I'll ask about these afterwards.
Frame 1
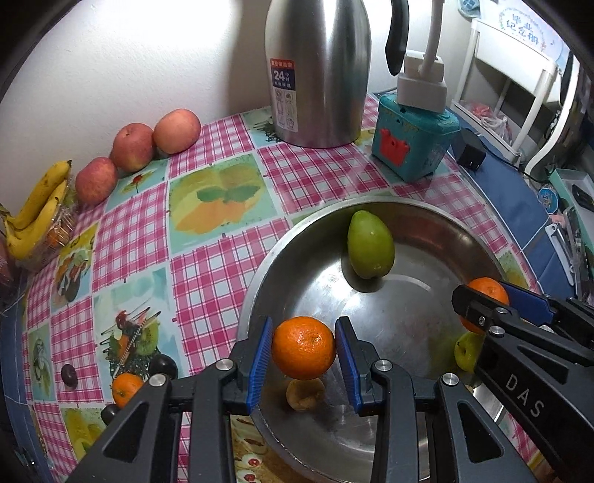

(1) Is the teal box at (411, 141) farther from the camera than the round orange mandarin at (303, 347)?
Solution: Yes
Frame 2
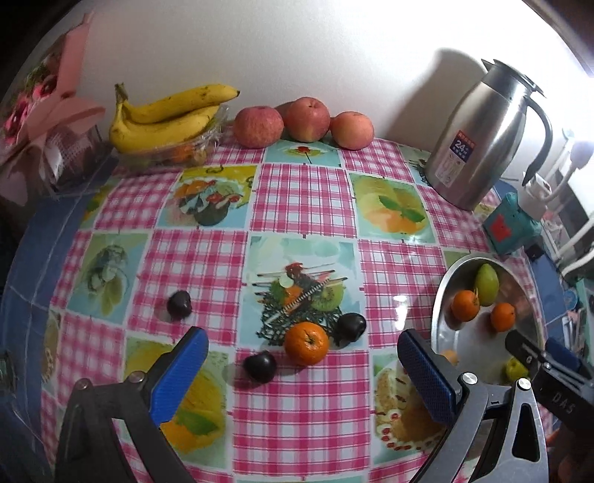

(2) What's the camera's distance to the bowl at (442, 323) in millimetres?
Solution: Approximately 214mm
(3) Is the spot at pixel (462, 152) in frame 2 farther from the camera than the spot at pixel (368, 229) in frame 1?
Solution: Yes
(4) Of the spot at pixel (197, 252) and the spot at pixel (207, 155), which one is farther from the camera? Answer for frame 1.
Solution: The spot at pixel (207, 155)
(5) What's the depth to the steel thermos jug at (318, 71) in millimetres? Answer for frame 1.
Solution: Approximately 176mm
